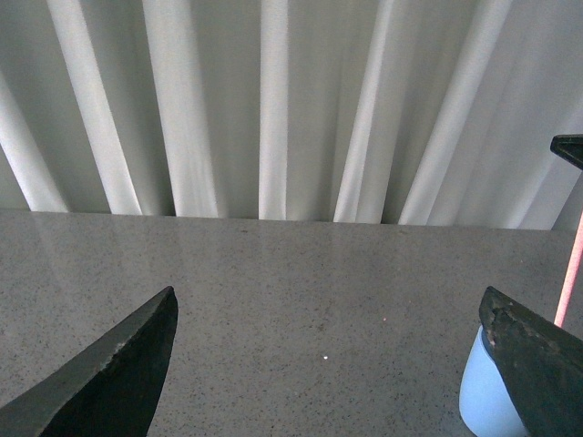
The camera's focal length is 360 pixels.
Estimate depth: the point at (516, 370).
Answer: The depth of the point at (516, 370) is 86 millimetres.
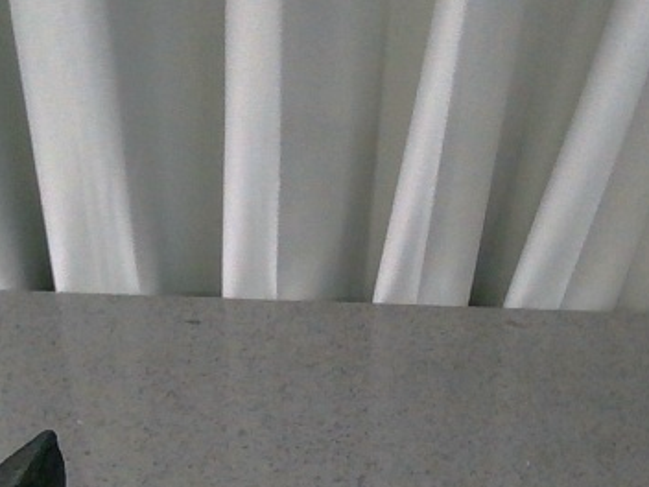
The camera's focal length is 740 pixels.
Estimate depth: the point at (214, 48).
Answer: The depth of the point at (214, 48) is 580 millimetres.
